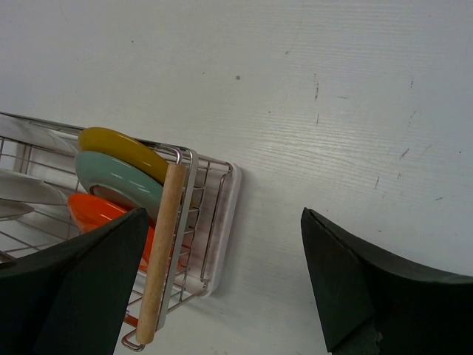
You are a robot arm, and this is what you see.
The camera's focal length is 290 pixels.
Ignoring left and right, is the racked white plate located at 12,210 up or down from the yellow plate located at 106,140 in the picture? down
Across the image, toward the wooden handle located at 176,171, which way does the racked white plate located at 12,210 need to go? Left or right? right
The racked white plate located at 12,210 is fixed. To meet it, should the wooden handle located at 176,171 go farther from the camera or closer to the camera? Reply with one of those two words. farther
Given the yellow plate located at 106,140, is the racked white plate located at 12,210 left or right of it in the image? left
